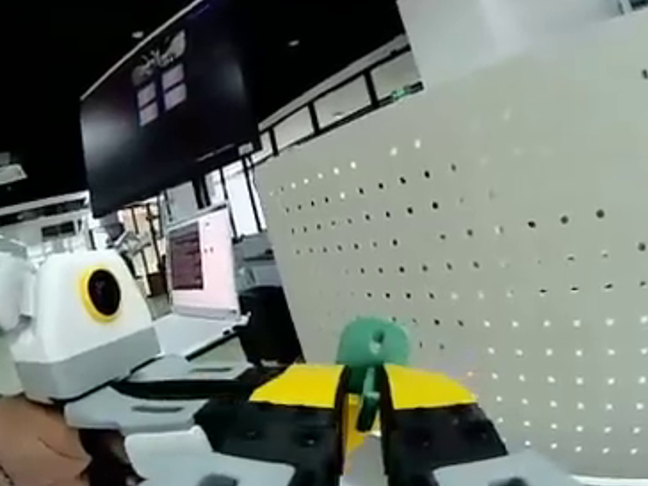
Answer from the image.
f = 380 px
Q1. Along the viewing direction, how far away is the green hook assembly at (371, 349)?
A1. 120 millimeters

Q2. Say the depth of point (410, 283).
A2. 334 millimeters

Q3. Ranking point (335, 116) and point (645, 292) by distance from the camera, which comes out farther?
A3. point (335, 116)

Q4. What's the z-distance of point (497, 262) from the camera?
A4. 261 millimeters

